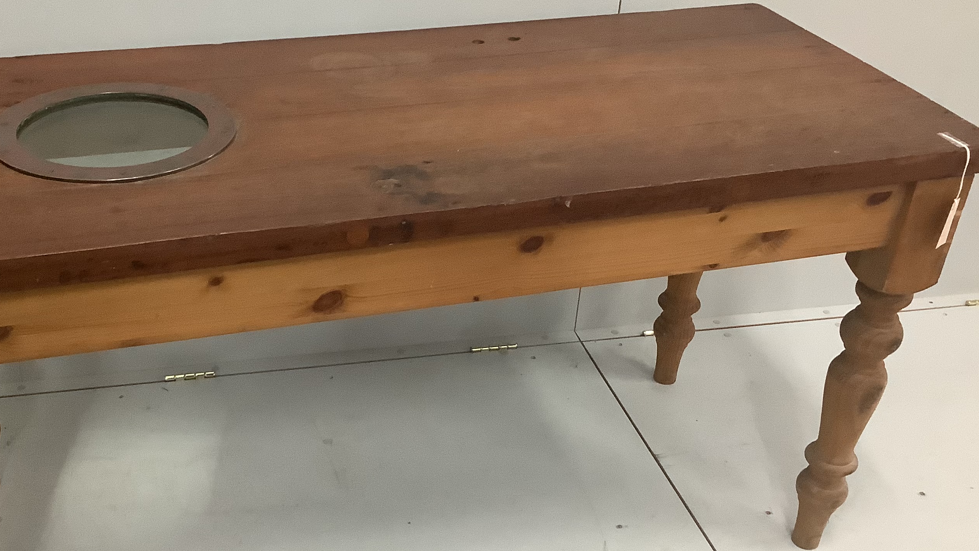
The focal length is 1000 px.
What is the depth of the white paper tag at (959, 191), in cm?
121.8
